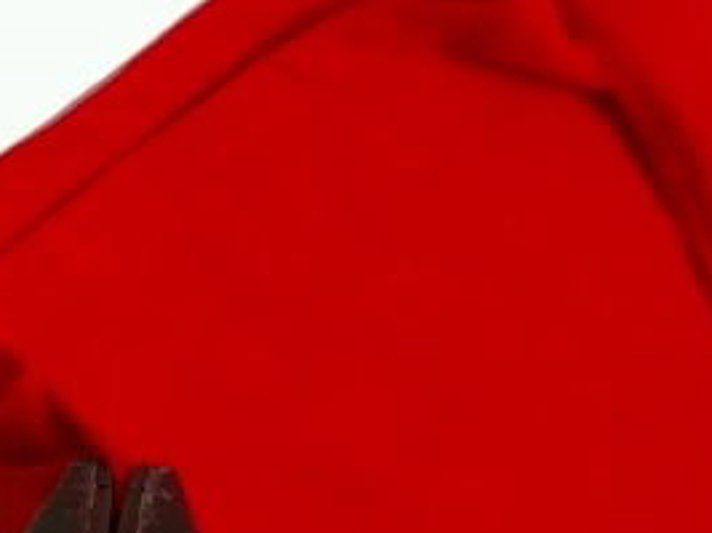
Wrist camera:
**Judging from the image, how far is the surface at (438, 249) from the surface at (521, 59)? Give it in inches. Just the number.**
1.7

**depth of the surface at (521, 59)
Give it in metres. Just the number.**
0.230

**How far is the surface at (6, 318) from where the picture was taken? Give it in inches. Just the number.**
7.4

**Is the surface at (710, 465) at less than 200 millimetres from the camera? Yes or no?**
no

